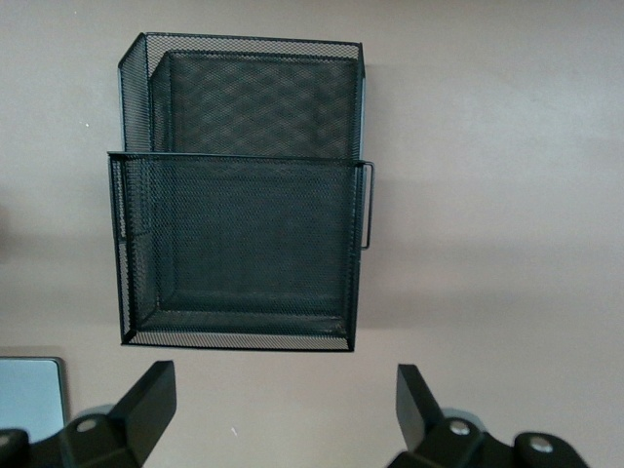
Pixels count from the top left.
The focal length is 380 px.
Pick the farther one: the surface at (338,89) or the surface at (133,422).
The surface at (338,89).

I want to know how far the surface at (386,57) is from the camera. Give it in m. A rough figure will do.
About 0.49 meters.

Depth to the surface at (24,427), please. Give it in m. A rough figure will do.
About 0.57 meters.

